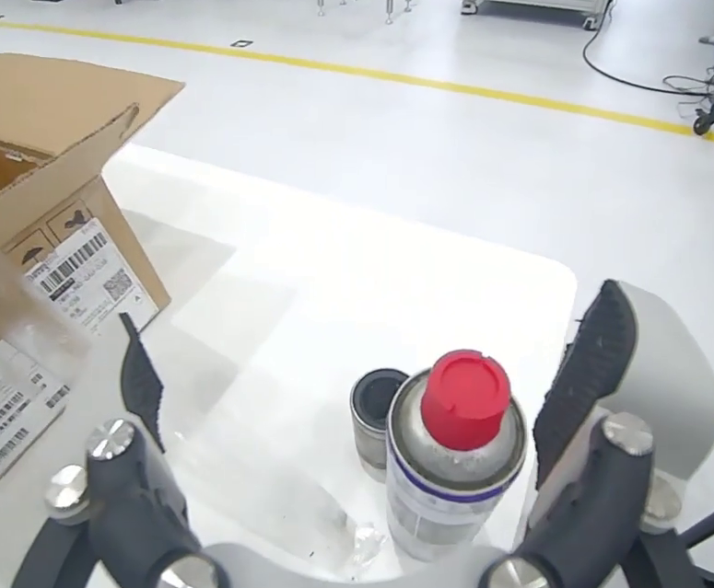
| pixel (245, 98) vs the spray can at (450, 456) closest | spray can at (450, 456) |
| depth of pixel (592, 474) (centimeters) | 7.1 |
| depth at pixel (260, 86) (centimeters) | 236.7 |
| direct distance pixel (649, 298)–the spray can at (450, 456) (centimeters) | 11.4 |
| lens-to-pixel (71, 104) distance (centimeters) | 39.8 |
| pixel (401, 478) depth estimate (centimeters) | 20.2 |
